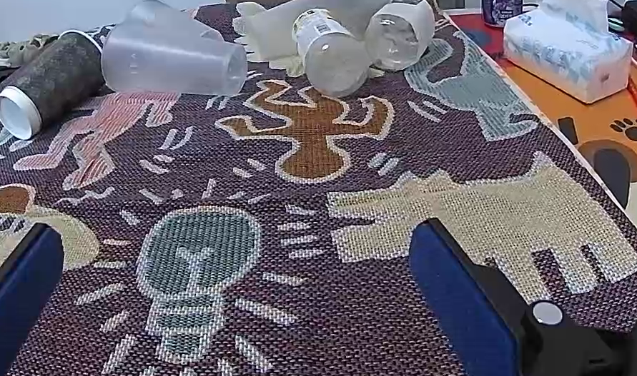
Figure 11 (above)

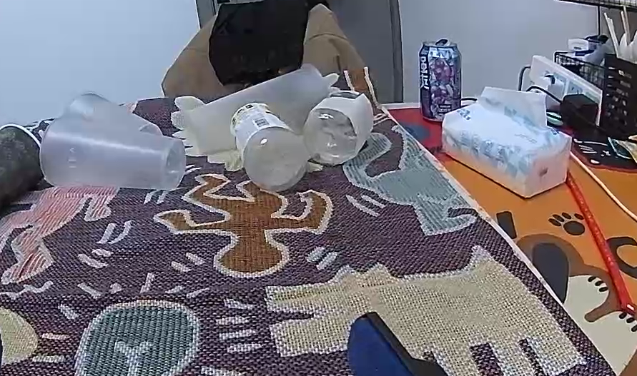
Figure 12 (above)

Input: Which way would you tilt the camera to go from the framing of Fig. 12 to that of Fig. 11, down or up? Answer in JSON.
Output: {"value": "down"}
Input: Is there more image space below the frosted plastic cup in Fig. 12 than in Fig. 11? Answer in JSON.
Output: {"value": "no"}
